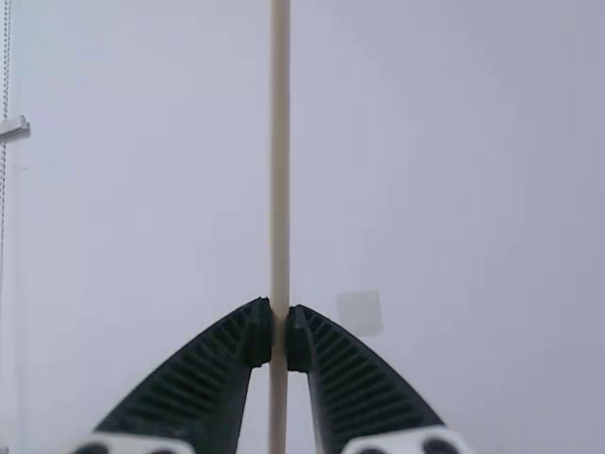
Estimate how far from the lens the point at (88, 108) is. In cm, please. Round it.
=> Depth: 72 cm.
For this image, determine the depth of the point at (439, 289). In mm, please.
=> The depth is 564 mm.
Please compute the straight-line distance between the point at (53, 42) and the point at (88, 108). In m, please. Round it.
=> 0.17 m or so.
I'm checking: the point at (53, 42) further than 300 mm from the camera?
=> Yep
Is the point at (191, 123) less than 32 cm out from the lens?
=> Nope
